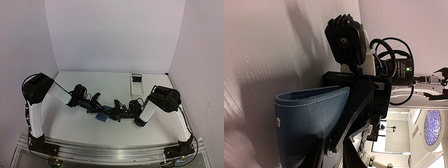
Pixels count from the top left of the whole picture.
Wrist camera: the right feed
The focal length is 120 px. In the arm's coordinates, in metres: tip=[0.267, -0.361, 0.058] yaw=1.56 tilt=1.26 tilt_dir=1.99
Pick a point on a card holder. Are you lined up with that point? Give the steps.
Card holder: pixel (308, 115)
Where the gripper would land, going straight down: (325, 142)
Error right in the image ≈ -0.018 m
Error up in the image ≈ 0.030 m
Image right, in the arm's axes = (cos(yaw), sin(yaw)) = (cos(1.56), sin(1.56)) = (0.011, 1.000)
Image up, in the arm's axes = (-sin(yaw), cos(yaw)) = (-1.000, 0.011)
Move = error right × image right + error up × image up = -0.018 × (0.011, 1.000) + 0.030 × (-1.000, 0.011) = (-0.030, -0.018) m
Goal = tip + move = (0.267, -0.361) + (-0.030, -0.018) = (0.237, -0.379) m
Distance to move = √((-0.030)² + (-0.018)²) = 0.035 m
Lined up (within 0.02 m)? 0.035 ≥ 0.02, so no
